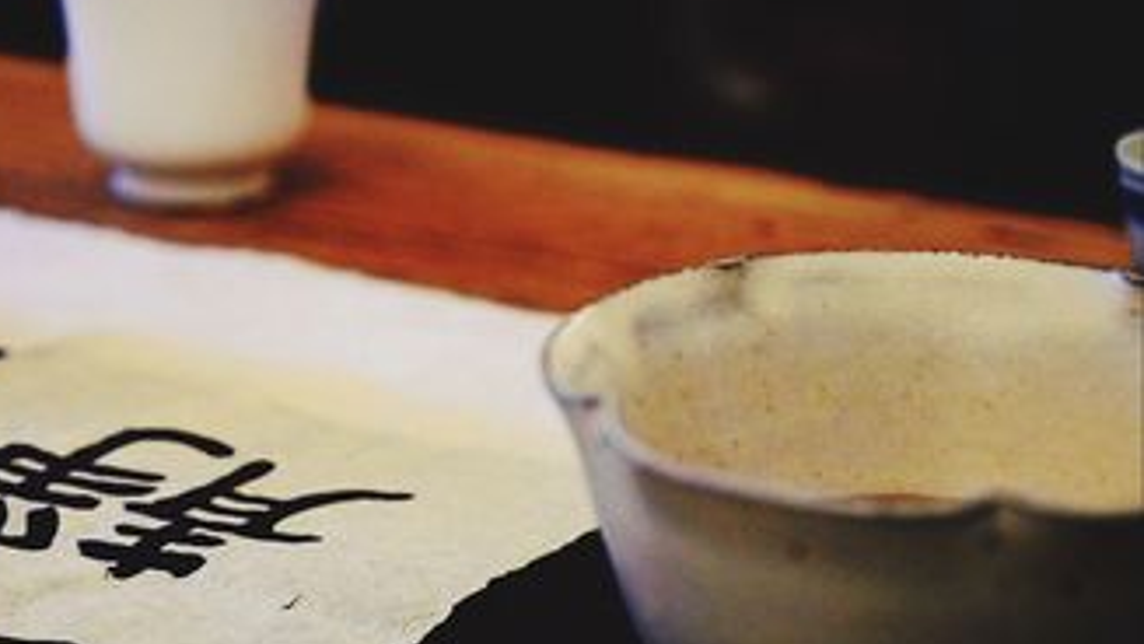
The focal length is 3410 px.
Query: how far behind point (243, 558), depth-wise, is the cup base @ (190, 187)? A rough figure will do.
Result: Just about 18cm.
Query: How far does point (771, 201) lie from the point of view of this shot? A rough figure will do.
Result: Approximately 65cm.
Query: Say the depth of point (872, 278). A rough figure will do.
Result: That's 44cm.
